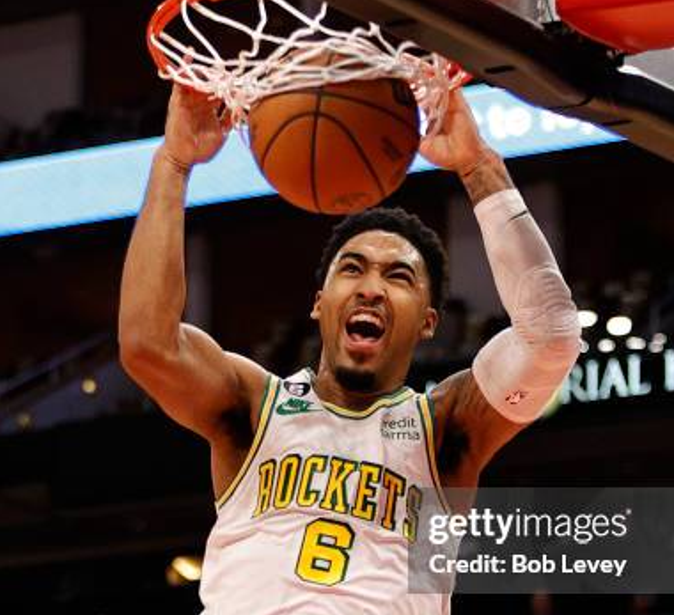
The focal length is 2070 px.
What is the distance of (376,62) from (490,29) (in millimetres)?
510

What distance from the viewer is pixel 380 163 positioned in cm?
473

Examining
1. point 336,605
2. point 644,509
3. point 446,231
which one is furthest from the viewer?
point 446,231

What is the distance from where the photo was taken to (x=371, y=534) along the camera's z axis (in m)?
4.57

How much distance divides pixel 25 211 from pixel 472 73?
51.8ft

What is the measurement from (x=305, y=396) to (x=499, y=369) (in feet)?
1.53

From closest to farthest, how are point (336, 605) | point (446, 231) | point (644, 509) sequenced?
point (336, 605) < point (644, 509) < point (446, 231)

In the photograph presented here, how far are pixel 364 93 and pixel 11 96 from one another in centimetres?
1920

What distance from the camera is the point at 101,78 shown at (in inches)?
956

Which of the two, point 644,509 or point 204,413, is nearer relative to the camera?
point 204,413

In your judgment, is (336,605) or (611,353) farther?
(611,353)

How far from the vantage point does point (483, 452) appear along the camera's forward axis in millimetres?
4789

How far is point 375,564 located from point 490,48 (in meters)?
1.15

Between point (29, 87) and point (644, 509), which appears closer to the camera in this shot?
point (644, 509)

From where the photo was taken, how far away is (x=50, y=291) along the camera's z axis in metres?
24.8

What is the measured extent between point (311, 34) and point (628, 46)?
84 cm

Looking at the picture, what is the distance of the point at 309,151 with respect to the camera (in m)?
4.72

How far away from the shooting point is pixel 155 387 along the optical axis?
470cm

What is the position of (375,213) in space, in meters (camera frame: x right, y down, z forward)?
(0.09, -0.22, 4.97)

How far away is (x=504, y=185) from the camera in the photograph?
4.68 meters

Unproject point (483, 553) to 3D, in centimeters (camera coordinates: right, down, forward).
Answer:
(75, 125, 1052)

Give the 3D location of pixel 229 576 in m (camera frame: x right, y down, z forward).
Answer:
(-0.24, 0.60, 4.58)

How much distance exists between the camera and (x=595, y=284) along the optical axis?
840 inches
